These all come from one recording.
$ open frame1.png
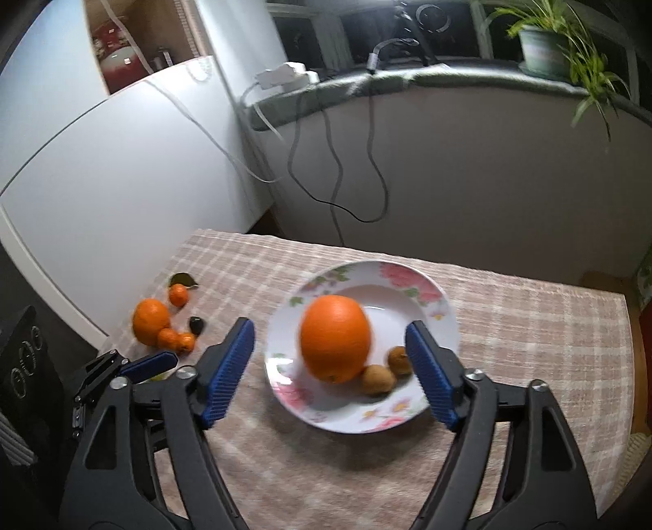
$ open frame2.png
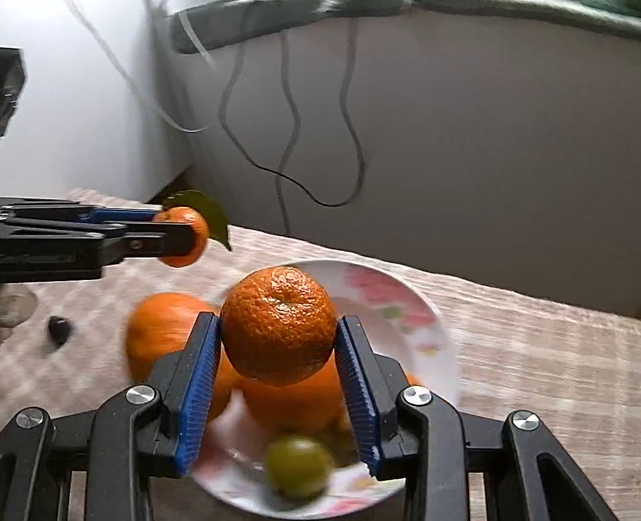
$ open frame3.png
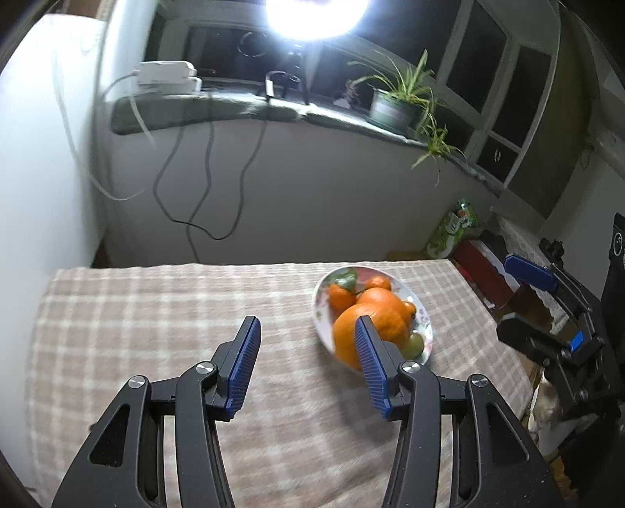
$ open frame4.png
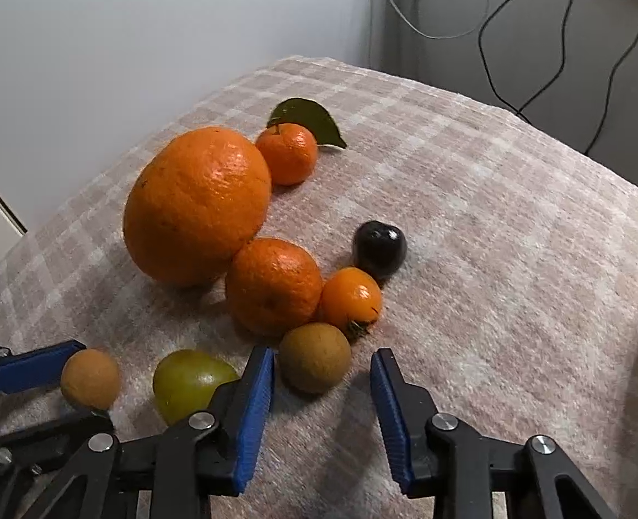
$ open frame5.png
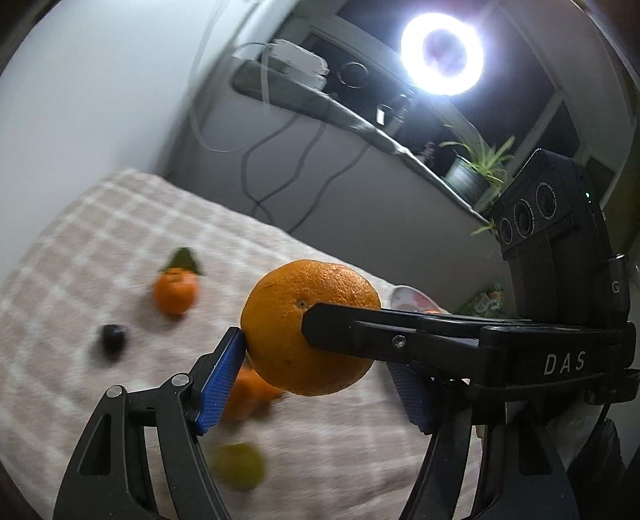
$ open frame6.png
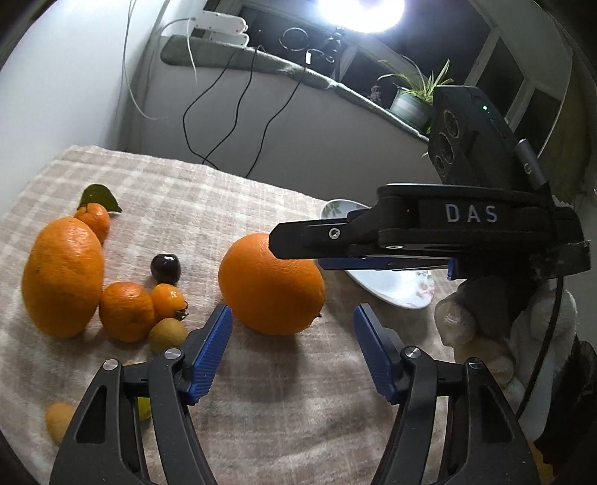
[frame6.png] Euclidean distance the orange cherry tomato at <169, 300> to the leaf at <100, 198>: 122 mm
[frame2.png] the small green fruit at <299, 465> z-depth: 157 mm
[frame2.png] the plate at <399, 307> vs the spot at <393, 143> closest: the plate at <399, 307>
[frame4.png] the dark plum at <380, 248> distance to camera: 142 mm
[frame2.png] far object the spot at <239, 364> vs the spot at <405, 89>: the spot at <405, 89>
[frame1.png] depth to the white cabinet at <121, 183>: 374 mm
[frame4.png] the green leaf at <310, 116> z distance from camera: 195 mm
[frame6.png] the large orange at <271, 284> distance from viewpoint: 129 mm
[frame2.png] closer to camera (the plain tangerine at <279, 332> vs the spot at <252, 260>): the plain tangerine at <279, 332>
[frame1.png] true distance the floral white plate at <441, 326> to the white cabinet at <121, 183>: 592 mm
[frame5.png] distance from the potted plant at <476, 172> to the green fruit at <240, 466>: 839 mm
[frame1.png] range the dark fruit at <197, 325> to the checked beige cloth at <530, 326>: 403 mm
